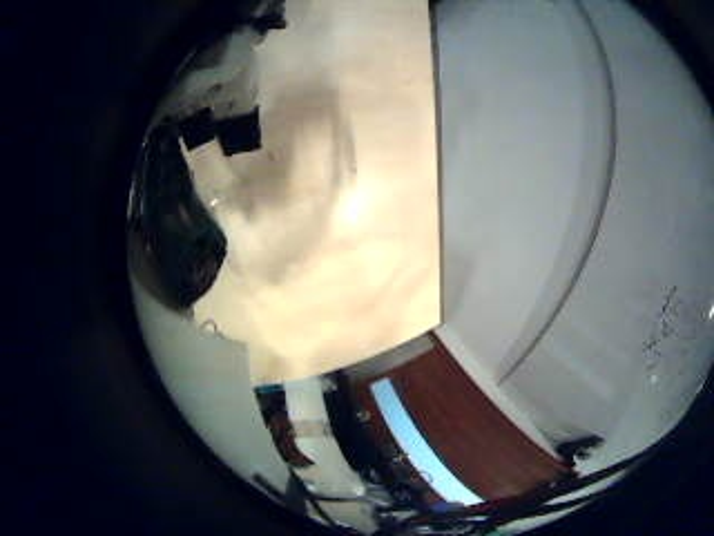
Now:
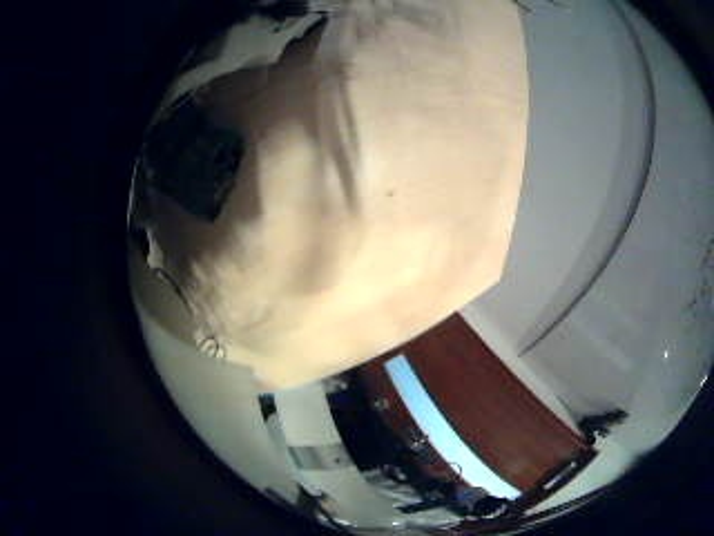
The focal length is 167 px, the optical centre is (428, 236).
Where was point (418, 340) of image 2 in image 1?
[400, 365]
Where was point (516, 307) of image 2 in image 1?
[490, 337]
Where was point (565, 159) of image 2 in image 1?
[524, 218]
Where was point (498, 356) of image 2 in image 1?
[477, 382]
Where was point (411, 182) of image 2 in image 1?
[370, 286]
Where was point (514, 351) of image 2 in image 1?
[492, 380]
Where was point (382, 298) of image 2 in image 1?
[360, 327]
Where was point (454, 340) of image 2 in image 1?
[436, 366]
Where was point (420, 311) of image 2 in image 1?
[381, 335]
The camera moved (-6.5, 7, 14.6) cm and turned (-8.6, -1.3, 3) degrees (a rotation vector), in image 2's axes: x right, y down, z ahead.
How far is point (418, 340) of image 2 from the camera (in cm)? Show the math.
Match in image 1: (400, 365)
Lens distortion: too large to triangulate
Estimated depth ~ 133.1 cm
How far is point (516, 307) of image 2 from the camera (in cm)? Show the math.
Match in image 1: (490, 337)
Lens distortion: too large to triangulate
Estimated depth ~ 87.8 cm
